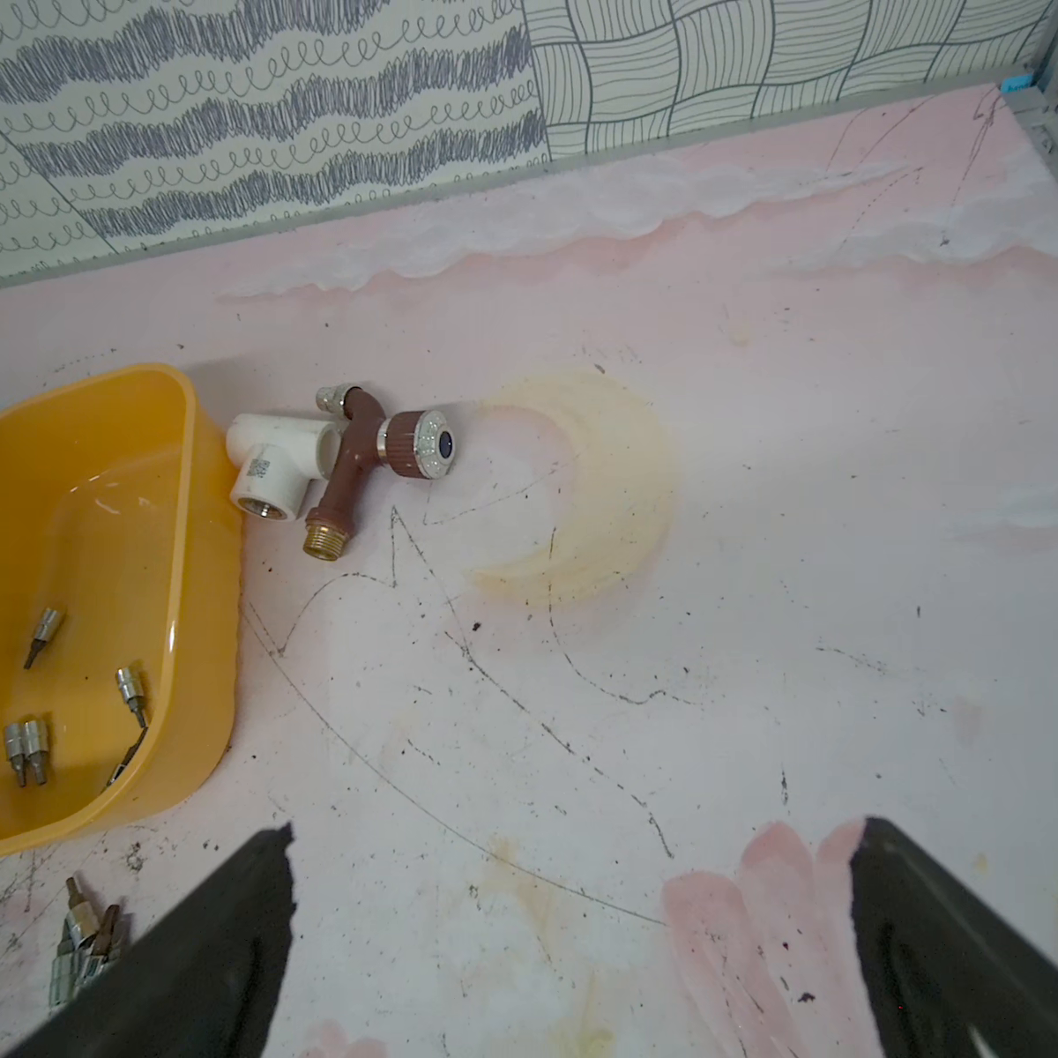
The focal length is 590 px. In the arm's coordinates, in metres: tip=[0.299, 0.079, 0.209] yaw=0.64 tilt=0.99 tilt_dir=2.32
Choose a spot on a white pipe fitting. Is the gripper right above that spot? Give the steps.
White pipe fitting: at (282, 450)
Spot straight below the gripper: (636, 868)
Gap right in the image ≈ -0.198 m
Gap up in the image ≈ 0.201 m
Image right, in the arm's axes = (cos(yaw), sin(yaw)) = (cos(0.64), sin(0.64)) = (0.802, 0.597)
Image up, in the arm's axes = (-sin(yaw), cos(yaw)) = (-0.597, 0.802)
Move = gap right × image right + gap up × image up = -0.198 × (0.802, 0.597) + 0.201 × (-0.597, 0.802) = (-0.279, 0.043) m
Goal = tip + move = (0.299, 0.079) + (-0.279, 0.043) = (0.020, 0.122) m
Length of the move = √((-0.279)² + 0.043²) = 0.282 m
Lined up (within 0.02 m)? 0.282 ≥ 0.02, so no
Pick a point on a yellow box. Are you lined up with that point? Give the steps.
Yellow box: at (82, 512)
Spot straight below the gripper: (636, 868)
Gap right in the image ≈ -0.362 m
Gap up in the image ≈ 0.191 m
Image right, in the arm's axes = (cos(yaw), sin(yaw)) = (cos(0.64), sin(0.64)) = (0.802, 0.597)
Image up, in the arm's axes = (-sin(yaw), cos(yaw)) = (-0.597, 0.802)
Move = gap right × image right + gap up × image up = -0.362 × (0.802, 0.597) + 0.191 × (-0.597, 0.802) = (-0.404, -0.063) m
Goal = tip + move = (0.299, 0.079) + (-0.404, -0.063) = (-0.105, 0.016) m
Length of the move = √((-0.404)² + (-0.063)²) = 0.409 m
Lined up (within 0.02 m)? 0.409 ≥ 0.02, so no
